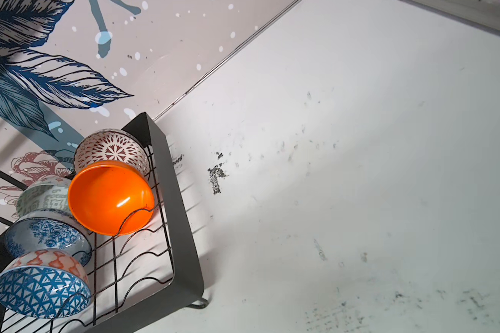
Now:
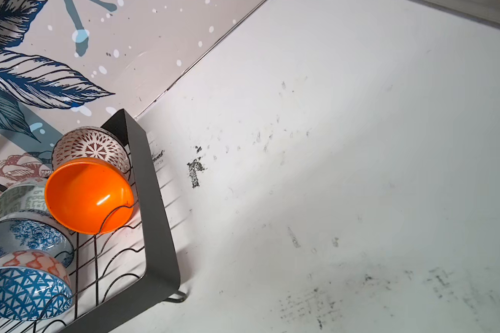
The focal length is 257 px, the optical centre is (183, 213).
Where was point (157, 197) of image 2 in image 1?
[179, 201]
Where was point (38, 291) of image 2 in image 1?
[55, 290]
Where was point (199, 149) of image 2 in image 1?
[220, 155]
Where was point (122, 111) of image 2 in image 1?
[144, 115]
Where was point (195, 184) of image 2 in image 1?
[217, 190]
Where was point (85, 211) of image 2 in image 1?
[105, 212]
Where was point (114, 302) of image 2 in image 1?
[137, 307]
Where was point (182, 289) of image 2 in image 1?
[204, 295]
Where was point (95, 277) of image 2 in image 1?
[114, 278]
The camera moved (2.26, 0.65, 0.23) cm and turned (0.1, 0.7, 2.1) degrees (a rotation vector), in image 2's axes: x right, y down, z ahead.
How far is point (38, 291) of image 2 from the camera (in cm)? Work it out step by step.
Same point in image 1: (55, 290)
Lens distortion: small, but non-square pixels can throw off triangulation
Estimated depth ≈ 37.8 cm
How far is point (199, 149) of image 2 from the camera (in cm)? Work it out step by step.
Same point in image 1: (220, 155)
Lens distortion: small
Without the rotation = (220, 155) rotated by (-0.1, -0.7, -2.1) degrees = (215, 154)
Shift in x = 215 − 199 = 16 px
Pixels from centre = 215 − 183 = 32 px
Depth = (focal length × move right − pixels from centre × move ahead) ÷ shift = (257 × 2.26 − 32 × 0.23) ÷ 16 = (580.82 − 7.36) ÷ 16 = 573.46 ÷ 16 = 35.8 cm
